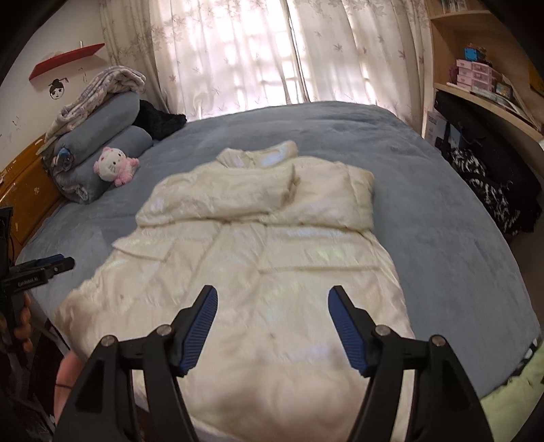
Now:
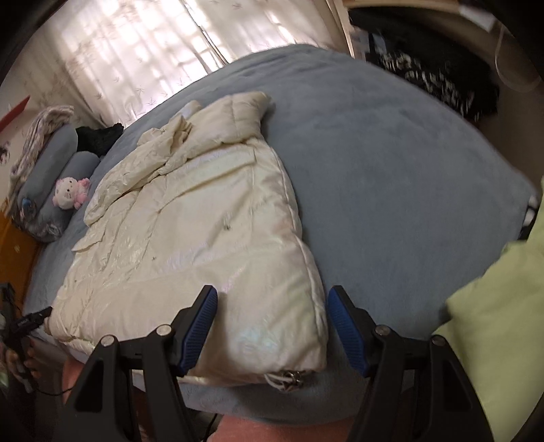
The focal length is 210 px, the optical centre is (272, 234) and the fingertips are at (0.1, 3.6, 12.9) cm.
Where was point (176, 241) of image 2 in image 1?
[309, 329]
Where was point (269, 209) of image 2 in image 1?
[401, 329]
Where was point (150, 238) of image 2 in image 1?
[254, 303]
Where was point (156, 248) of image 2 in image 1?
[271, 323]
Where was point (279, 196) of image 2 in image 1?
[406, 318]
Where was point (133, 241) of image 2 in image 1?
[228, 294]
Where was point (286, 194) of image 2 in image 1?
[406, 314]
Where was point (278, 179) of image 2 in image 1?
[400, 297]
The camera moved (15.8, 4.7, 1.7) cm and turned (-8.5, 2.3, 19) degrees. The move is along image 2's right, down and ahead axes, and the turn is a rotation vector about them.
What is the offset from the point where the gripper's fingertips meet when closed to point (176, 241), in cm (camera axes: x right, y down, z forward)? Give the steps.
In image 1: (309, 329)
Lens distortion: too large to triangulate
Depth ≈ 20.5 cm
Right of the camera ≈ -10.1 cm
Down from the camera ≈ 0.7 cm
Offset = (right, down, depth) − fingertips = (-10.1, 0.7, 20.5) − (0.1, 3.6, 12.9) = (-10.2, -2.9, 7.6) cm
Is that point where the fingertips would close? no
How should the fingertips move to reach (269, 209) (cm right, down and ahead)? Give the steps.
In image 1: (401, 329)
Lens distortion: too large to triangulate
Depth ≈ 18.2 cm
Right of the camera = (x − centre x) × depth / focal length = (269 − 272) × 18.2 / 210 = -0.3 cm
Down from the camera = (y − centre y) × depth / focal length = (209 − 234) × 18.2 / 210 = -2.2 cm
Offset = (right, down, depth) − fingertips = (-0.3, -2.2, 18.2) − (0.1, 3.6, 12.9) = (-0.4, -5.8, 5.3) cm
Is that point where the fingertips would close? no
